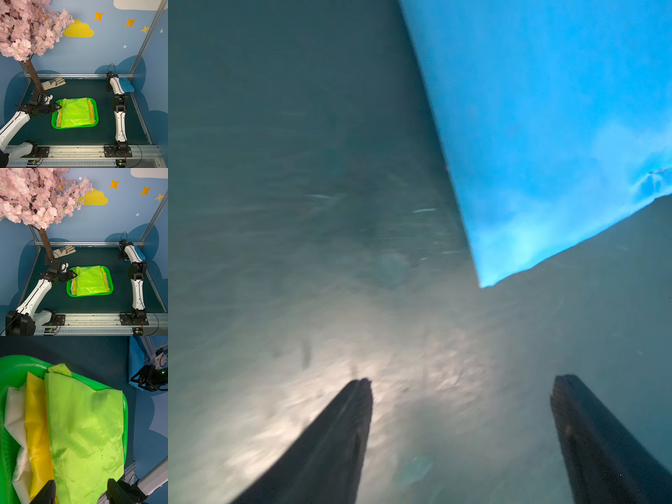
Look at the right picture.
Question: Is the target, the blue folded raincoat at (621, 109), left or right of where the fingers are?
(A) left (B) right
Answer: (B)

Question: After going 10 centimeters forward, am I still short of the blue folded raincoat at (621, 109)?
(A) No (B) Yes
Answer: (A)

